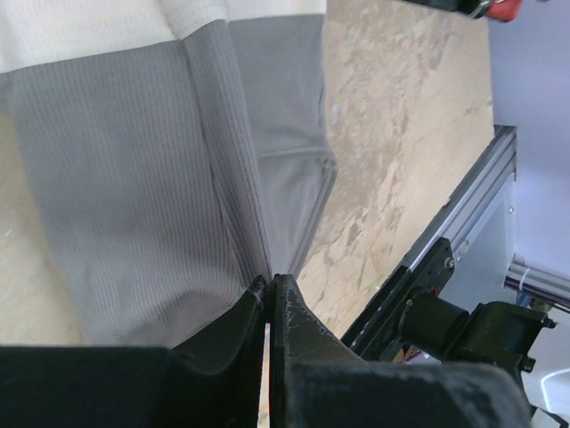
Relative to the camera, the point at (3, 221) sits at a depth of 17 centimetres.
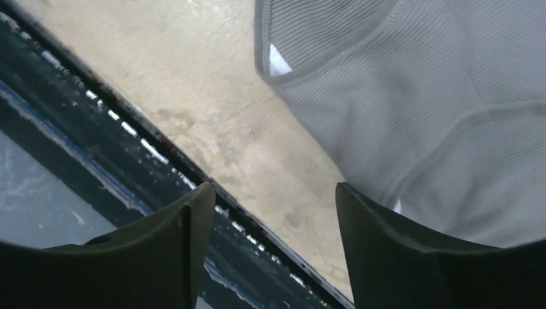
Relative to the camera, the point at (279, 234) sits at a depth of 22 centimetres.
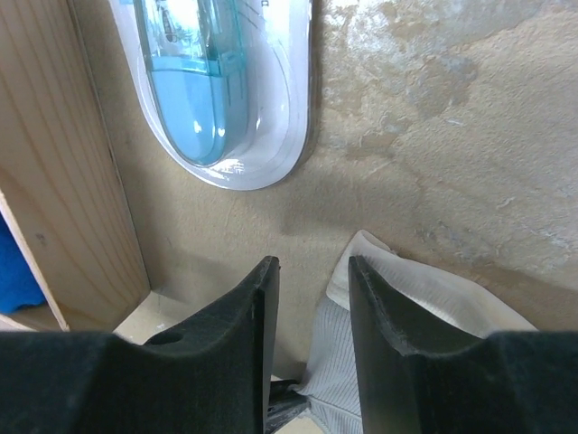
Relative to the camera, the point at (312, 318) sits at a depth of 18 centimetres.
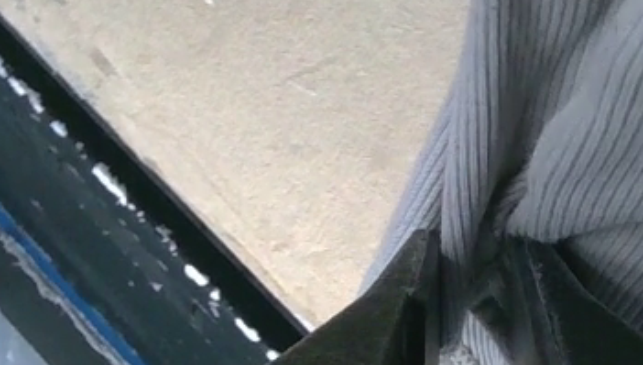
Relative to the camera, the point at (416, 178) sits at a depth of 15 centimetres.
